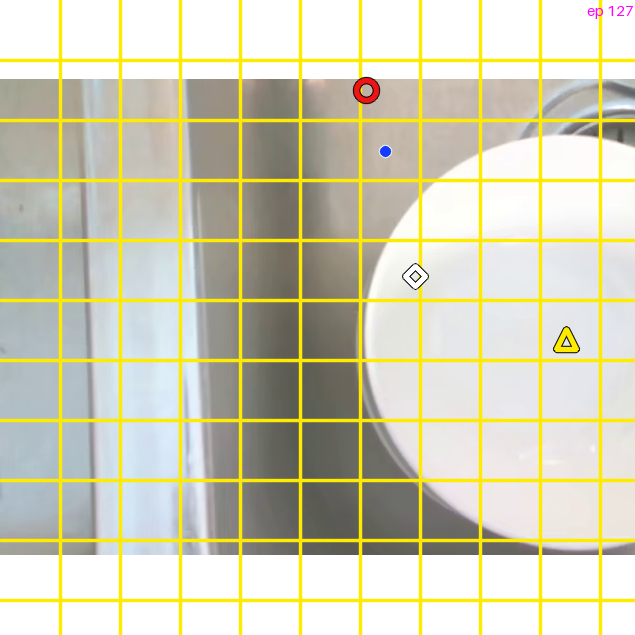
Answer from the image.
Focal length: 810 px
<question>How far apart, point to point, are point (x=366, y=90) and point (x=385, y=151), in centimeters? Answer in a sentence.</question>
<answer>The real-world distance between point (x=366, y=90) and point (x=385, y=151) is approximately 3.4 cm.</answer>
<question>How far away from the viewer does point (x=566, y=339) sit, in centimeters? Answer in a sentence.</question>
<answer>From where the picture was taken, point (x=566, y=339) is about 32.8 cm away.</answer>
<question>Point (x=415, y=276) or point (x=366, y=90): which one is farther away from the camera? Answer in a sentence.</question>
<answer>Between point (x=415, y=276) and point (x=366, y=90), the object deeper in the scene is point (x=366, y=90).</answer>
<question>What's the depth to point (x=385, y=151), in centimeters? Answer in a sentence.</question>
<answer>Measured from the camera, point (x=385, y=151) is 42.4 cm away.</answer>
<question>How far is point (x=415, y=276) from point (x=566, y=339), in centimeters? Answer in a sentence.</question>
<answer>Going straight from point (x=415, y=276) to point (x=566, y=339) covers 6.8 cm.</answer>
